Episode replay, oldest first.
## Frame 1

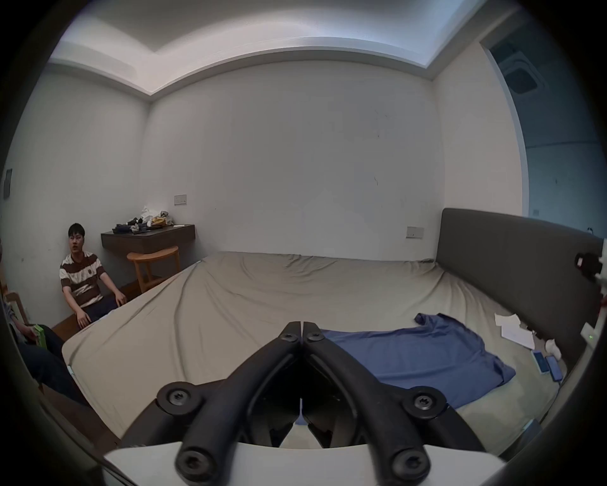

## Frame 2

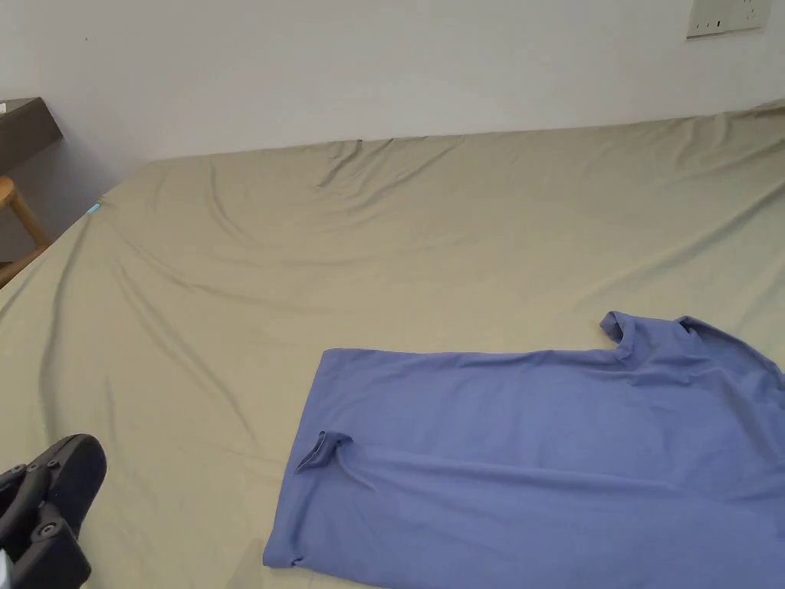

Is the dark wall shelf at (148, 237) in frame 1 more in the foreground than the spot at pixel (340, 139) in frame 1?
Yes.
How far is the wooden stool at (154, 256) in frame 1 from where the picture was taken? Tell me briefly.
Approximately 0.99 m.
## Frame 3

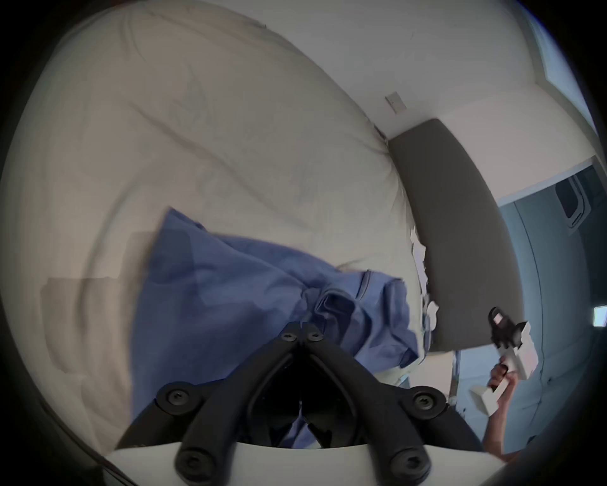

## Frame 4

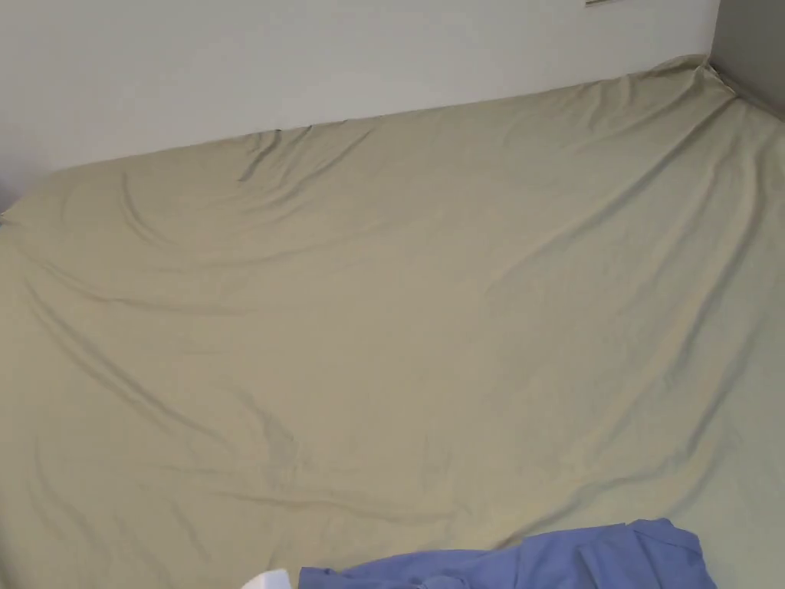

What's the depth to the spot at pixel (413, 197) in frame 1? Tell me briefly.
Maybe 1.29 m.
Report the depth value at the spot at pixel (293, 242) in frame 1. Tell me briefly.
About 1.47 m.
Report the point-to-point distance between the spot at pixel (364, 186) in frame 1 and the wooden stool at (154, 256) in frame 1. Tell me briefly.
Straight line: 1.66 m.
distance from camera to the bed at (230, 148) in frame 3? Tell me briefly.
I'd estimate 0.18 m.
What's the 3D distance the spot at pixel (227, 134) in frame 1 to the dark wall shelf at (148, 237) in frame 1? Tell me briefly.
About 1.08 m, straight-line.
